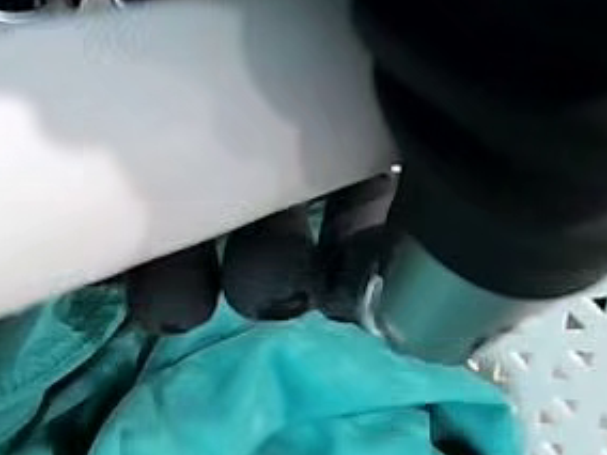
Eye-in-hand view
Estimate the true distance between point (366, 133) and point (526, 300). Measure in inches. 1 in
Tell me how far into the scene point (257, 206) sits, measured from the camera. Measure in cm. About 9 cm.
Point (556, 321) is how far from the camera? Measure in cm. Around 20 cm.
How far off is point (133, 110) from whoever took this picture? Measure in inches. Depth: 3 in.
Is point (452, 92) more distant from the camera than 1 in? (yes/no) yes
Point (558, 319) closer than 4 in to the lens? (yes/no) no
